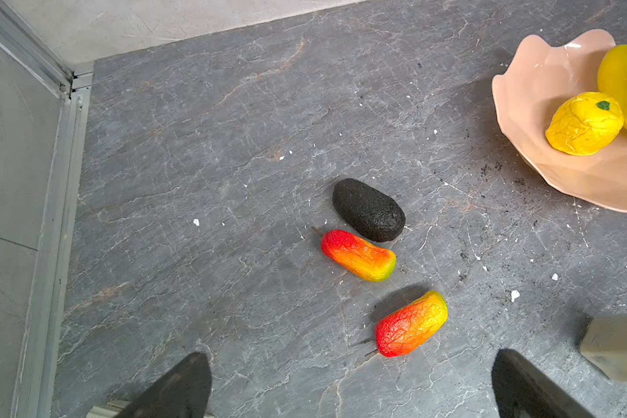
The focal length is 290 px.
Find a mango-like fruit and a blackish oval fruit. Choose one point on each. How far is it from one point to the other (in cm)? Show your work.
Mango-like fruit: pixel (368, 260), depth: about 31.0 cm
Blackish oval fruit: pixel (368, 209), depth: about 32.0 cm
Offset across the image: about 5.0 cm
Depth offset = 32.0 - 31.0 = 1.0 cm
Distance = sqrt(offset across the image^2 + depth offset^2) = sqrt(5.0^2 + 1.0^2) = 5.1 cm
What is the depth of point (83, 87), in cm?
47.0
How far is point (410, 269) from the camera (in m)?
0.333
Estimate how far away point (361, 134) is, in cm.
41.2
